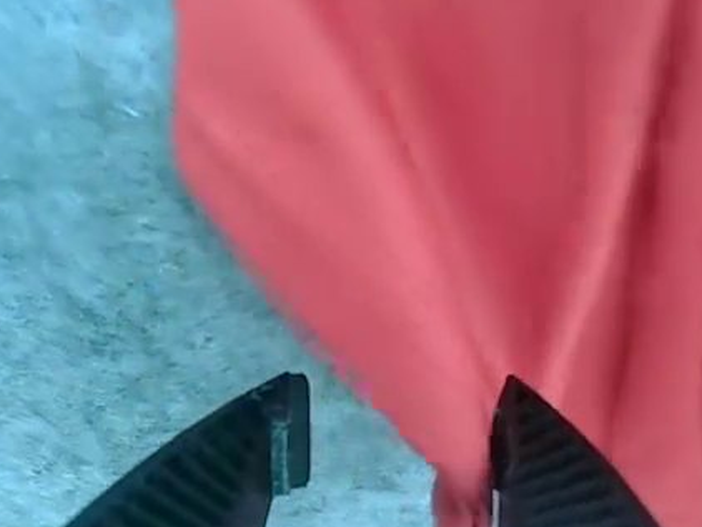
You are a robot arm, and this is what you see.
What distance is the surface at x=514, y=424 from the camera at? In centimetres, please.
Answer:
Somewhere near 11.7 centimetres.
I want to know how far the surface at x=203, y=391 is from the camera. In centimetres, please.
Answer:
Estimated at 16.7 centimetres.
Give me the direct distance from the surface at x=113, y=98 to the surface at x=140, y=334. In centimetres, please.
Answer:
Best guess: 5.3 centimetres.
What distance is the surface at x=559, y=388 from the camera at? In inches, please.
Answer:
5.9 inches, roughly.
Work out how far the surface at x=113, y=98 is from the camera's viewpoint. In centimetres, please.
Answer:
Estimated at 12.6 centimetres.
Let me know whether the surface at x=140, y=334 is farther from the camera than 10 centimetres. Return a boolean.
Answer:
True
